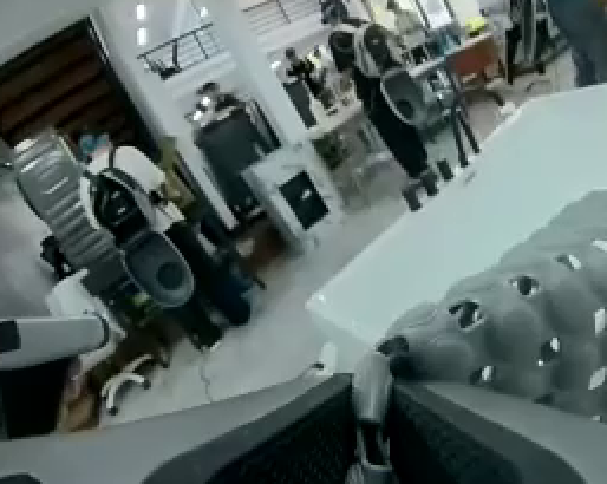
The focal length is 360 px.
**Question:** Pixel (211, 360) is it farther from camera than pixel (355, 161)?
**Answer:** No

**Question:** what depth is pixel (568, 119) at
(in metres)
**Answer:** Roughly 1.10m

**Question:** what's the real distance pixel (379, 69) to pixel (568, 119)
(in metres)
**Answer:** Roughly 1.68m

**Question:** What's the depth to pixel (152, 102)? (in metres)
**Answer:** Roughly 3.10m

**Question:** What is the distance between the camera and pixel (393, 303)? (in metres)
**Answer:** Roughly 0.87m

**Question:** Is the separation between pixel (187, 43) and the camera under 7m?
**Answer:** Yes

